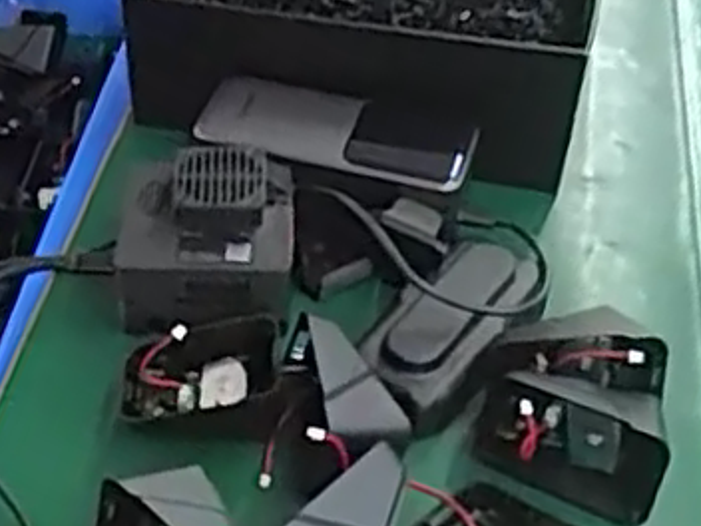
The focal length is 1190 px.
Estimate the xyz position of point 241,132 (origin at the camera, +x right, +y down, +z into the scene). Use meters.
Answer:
(-0.053, -0.063, 0.570)

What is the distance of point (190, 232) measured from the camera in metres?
0.523

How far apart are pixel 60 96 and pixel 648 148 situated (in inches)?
17.95

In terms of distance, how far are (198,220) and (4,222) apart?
0.298 m

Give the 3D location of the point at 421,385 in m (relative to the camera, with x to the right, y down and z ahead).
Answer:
(0.028, 0.050, 0.502)

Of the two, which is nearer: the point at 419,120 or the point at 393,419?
the point at 393,419

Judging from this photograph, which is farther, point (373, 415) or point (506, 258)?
point (506, 258)

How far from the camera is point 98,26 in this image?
0.946 metres

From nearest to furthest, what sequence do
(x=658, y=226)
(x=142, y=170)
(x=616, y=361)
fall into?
1. (x=616, y=361)
2. (x=142, y=170)
3. (x=658, y=226)

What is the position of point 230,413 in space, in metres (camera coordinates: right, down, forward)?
(-0.050, 0.062, 0.486)

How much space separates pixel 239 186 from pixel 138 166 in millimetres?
54

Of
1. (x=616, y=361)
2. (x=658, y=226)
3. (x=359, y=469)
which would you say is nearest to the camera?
(x=359, y=469)

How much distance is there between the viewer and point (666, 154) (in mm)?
651

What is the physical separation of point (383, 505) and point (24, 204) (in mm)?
423

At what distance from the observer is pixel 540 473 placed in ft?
1.632

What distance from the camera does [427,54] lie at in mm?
577

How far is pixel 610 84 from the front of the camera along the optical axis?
2.279 ft

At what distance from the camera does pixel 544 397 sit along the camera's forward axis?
0.481 meters

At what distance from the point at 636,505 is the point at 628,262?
142 millimetres

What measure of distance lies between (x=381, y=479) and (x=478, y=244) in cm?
15.4

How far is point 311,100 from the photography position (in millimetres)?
588

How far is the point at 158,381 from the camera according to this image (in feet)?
1.635
